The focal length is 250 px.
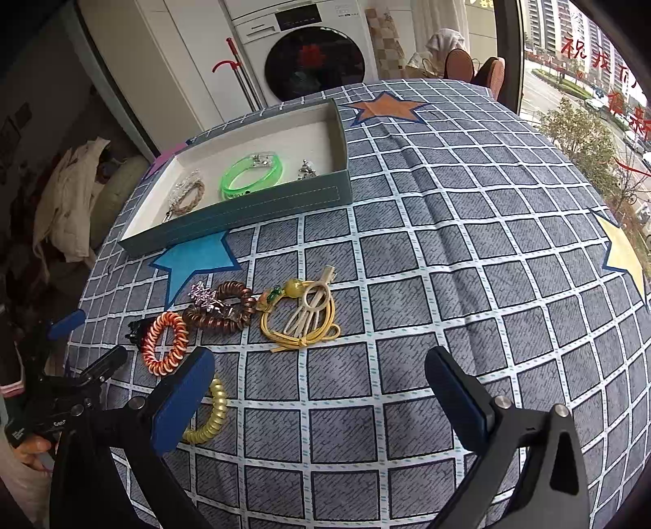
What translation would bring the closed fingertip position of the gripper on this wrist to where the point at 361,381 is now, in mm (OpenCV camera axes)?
(24, 24, 7)

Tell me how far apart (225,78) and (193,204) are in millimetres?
1175

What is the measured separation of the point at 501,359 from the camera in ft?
0.380

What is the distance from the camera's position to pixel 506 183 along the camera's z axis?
0.184 meters

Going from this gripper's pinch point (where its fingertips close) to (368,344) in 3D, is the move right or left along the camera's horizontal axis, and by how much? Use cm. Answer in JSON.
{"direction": "right", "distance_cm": 2.9}

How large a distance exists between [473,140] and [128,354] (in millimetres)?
455

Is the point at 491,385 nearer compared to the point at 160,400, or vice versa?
the point at 160,400

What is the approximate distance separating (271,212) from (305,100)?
0.353 metres

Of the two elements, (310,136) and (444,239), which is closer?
(444,239)

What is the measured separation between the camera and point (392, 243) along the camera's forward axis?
0.582 feet

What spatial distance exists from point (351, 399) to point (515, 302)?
12.7cm

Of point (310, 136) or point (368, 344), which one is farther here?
point (310, 136)

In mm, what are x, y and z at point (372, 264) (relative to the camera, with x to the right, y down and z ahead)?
(38, -10, 176)

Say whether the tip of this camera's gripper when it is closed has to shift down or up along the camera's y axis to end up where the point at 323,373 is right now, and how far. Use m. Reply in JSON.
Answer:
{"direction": "down", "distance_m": 0.021}

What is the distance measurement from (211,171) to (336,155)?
0.190 m

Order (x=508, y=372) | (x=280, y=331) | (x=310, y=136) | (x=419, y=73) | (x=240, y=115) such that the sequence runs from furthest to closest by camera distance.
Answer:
(x=240, y=115) > (x=419, y=73) > (x=310, y=136) > (x=280, y=331) > (x=508, y=372)

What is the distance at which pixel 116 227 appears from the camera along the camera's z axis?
0.358 m

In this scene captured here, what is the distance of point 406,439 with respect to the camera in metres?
0.111

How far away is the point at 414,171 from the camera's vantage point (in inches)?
8.59

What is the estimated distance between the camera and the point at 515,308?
12.9cm

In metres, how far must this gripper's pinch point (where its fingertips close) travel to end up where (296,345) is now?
0.029

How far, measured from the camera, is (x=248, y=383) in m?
0.150

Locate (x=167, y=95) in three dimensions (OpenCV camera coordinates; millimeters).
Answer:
(-639, -772, 703)

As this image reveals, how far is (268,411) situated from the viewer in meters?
0.139

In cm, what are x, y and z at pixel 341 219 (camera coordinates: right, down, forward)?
(1.9, -4.8, 20.5)

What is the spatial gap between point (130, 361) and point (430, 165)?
14.06 inches

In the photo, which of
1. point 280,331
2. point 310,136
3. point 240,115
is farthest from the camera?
point 240,115
